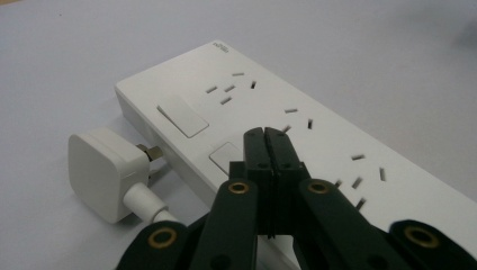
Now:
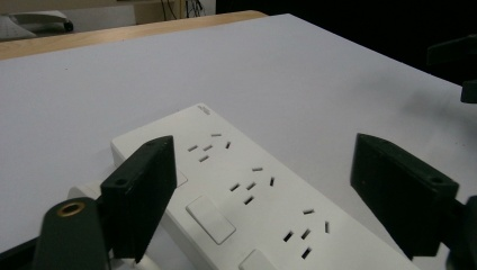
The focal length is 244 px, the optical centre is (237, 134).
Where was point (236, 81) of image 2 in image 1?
[255, 19]
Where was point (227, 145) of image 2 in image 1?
[253, 85]
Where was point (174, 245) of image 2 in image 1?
[198, 200]
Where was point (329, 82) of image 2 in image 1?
[363, 16]
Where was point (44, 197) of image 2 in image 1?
[48, 152]
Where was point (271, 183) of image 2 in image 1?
[309, 126]
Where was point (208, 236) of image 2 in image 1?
hidden
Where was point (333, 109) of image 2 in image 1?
[371, 46]
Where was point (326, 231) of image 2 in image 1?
[382, 179]
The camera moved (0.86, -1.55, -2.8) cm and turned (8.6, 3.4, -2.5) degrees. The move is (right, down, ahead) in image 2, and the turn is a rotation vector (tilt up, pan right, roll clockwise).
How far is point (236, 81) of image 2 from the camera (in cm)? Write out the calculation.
Match in image 1: (255, 19)
Lens distortion: small
With the camera's turn undone = (255, 19) rotated by (-8.6, -3.4, 2.5) degrees = (244, 62)
Shift in y = 62 - 81 = -19 px
Pixels from centre = 62 - 134 = -72 px
Depth = (focal length * move down - pixels from centre * move ahead) / shift = (244 * (-1.55) - (-72) * (-2.8)) / (-19) = (-378.2 - 201.6) / (-19) = -579.8 / (-19) = 30.5 cm
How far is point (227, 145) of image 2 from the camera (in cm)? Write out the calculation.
Match in image 1: (253, 85)
Lens distortion: small
With the camera's turn undone = (253, 85) rotated by (-8.6, -3.4, 2.5) degrees = (240, 123)
Shift in y = 123 - 145 = -22 px
Pixels from centre = 123 - 134 = -11 px
Depth = (focal length * move down - pixels from centre * move ahead) / shift = (244 * (-1.55) - (-11) * (-2.8)) / (-22) = (-378.2 - 30.8) / (-22) = -409 / (-22) = 18.6 cm
